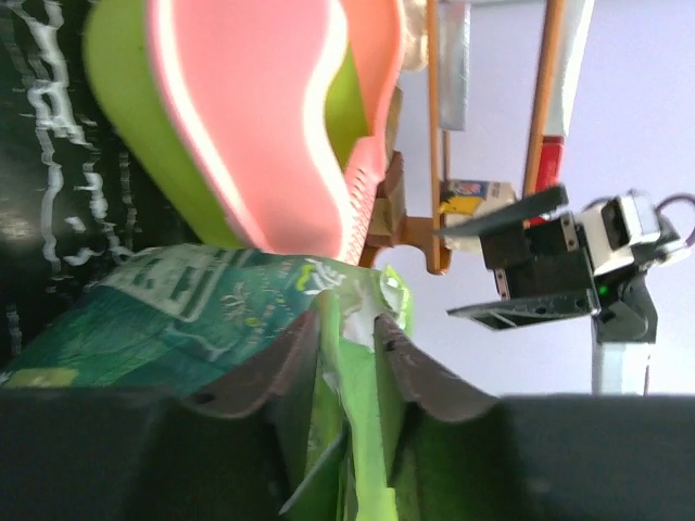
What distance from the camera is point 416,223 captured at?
0.754 m

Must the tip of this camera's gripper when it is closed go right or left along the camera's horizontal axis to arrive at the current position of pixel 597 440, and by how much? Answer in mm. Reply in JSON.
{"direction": "right", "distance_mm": 20}

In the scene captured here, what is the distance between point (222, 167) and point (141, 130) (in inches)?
2.22

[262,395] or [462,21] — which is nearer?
[262,395]

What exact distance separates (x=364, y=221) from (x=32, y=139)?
345 millimetres

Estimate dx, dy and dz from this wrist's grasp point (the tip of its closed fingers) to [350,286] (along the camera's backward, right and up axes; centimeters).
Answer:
(-12.0, 0.3, 0.6)

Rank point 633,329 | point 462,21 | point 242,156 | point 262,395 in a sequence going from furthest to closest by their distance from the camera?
point 462,21, point 633,329, point 242,156, point 262,395

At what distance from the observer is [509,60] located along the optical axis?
0.834m

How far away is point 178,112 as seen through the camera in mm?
215

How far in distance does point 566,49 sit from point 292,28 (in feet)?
1.577

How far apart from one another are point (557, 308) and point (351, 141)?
30.3 centimetres

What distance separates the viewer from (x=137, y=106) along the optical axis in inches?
9.45

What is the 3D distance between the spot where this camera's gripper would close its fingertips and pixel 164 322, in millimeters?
121

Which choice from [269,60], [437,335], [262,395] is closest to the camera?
[262,395]

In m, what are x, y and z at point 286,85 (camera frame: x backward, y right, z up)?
(-0.214, -0.032, 0.091)

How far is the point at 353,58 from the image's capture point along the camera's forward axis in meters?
0.457

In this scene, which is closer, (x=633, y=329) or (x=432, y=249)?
(x=633, y=329)

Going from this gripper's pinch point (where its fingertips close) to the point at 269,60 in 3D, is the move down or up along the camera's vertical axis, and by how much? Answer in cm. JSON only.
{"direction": "up", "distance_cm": 12.0}

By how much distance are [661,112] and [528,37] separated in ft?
0.945

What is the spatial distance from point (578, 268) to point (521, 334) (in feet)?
2.058

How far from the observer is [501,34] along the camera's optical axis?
2.712ft

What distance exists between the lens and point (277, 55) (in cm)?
20.7

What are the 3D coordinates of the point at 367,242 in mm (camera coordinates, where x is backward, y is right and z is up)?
(-793, 35, 41)

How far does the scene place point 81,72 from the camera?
0.820 ft

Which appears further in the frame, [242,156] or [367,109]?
[367,109]

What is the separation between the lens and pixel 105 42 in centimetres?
22.9

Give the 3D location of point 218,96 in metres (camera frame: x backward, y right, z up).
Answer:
(-0.220, -0.068, 0.088)
